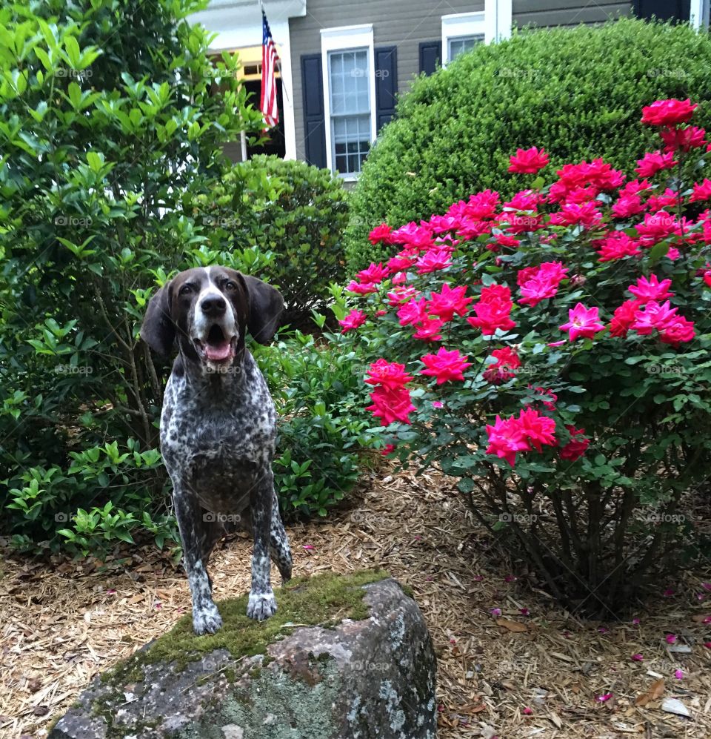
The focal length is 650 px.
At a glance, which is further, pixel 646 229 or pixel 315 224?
pixel 315 224

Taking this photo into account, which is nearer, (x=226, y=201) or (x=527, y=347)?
(x=527, y=347)

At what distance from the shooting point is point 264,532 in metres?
2.52

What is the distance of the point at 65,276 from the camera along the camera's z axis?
12.0 feet

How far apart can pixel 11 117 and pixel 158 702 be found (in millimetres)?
2804

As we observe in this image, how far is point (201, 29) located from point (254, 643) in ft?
11.6

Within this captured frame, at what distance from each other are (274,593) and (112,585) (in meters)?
1.51

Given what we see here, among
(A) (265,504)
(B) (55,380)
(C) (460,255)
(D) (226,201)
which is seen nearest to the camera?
(A) (265,504)

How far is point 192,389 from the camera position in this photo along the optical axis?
2.40m

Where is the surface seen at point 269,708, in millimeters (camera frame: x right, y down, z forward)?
(-285, 1129, 2154)

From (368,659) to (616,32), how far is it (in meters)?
5.37

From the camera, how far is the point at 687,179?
12.9ft

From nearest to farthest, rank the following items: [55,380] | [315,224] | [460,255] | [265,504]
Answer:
[265,504]
[460,255]
[55,380]
[315,224]

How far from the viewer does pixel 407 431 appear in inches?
108

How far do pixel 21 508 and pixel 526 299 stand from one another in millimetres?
3226

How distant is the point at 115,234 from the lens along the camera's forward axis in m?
3.76

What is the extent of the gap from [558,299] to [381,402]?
933mm

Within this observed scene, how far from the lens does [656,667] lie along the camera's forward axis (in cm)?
297

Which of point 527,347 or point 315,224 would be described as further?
point 315,224

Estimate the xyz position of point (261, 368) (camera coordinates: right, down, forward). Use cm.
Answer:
(-64, 0, 435)

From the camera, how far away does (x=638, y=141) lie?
4.93 meters

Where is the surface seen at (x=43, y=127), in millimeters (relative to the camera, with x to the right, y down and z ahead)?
(-1597, -1239, 3305)

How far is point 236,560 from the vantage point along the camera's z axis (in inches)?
156
